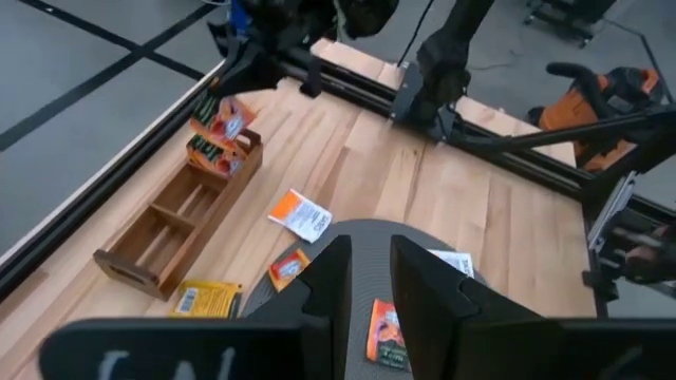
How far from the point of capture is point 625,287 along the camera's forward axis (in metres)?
0.576

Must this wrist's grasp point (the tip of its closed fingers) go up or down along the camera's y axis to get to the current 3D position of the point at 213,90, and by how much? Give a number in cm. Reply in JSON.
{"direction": "up", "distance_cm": 13.9}

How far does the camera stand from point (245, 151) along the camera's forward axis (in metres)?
0.516

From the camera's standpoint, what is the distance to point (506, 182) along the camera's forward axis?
0.653 m

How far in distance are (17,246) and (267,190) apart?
11.64 inches

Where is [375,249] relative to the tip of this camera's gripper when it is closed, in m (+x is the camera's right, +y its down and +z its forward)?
(0.040, 0.063, 0.390)

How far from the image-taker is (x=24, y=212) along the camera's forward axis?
1.223 m

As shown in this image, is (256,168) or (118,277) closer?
(118,277)

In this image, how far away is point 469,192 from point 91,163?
1.487 metres

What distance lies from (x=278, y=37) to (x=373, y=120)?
0.984 feet

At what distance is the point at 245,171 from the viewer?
486mm

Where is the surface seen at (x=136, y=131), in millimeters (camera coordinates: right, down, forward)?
(-925, -280, 1537)

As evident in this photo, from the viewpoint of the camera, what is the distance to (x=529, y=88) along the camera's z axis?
2.584 metres

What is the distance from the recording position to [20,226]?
3.917 feet

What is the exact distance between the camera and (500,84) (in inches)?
98.64

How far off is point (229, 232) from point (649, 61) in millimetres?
4654

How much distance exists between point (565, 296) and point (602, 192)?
237 millimetres

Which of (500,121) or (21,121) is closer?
(500,121)

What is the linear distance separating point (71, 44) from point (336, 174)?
1.980 m

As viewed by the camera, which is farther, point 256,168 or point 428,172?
point 428,172

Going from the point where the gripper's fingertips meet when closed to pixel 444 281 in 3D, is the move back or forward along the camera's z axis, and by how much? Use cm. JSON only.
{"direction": "back", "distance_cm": 3.7}

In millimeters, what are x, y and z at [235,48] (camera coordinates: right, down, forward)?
(-127, -175, 409)

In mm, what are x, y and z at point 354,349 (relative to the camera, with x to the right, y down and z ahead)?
(16, 190, 413)

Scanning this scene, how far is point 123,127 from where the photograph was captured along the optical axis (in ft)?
5.035

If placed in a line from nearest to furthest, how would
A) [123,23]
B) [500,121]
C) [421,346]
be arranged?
[421,346]
[500,121]
[123,23]

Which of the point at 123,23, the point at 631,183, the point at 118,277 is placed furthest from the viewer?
the point at 123,23

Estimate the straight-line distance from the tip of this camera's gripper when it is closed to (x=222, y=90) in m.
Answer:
0.357
